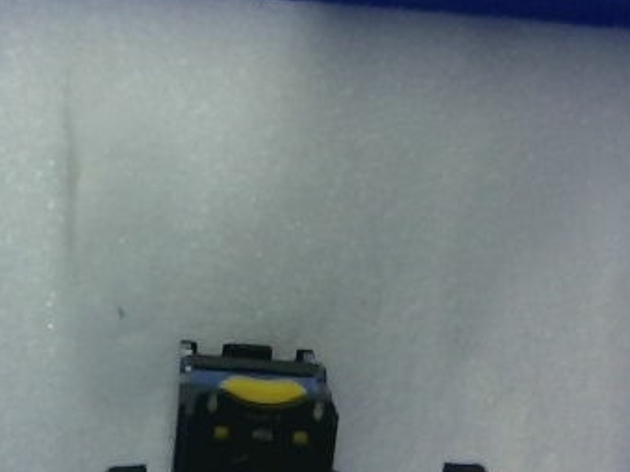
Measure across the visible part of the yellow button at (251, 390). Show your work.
Actual span ~ 1.5 cm
Opposite edges: (221, 388), (306, 394)
Apparent span = sqrt((306 - 221)**2 + (394 - 388)**2) = 85 px
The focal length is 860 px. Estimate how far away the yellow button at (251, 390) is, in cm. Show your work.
Distance from the camera = focal length * actual span / apparent span = 860 * 1.5 / 85 = 15.2 cm
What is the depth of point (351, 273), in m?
0.185
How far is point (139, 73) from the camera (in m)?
0.177
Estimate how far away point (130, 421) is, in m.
0.188
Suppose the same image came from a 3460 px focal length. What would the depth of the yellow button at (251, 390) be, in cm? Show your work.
Distance from the camera = focal length * actual span / apparent span = 3460 * 1.5 / 85 = 61.1 cm
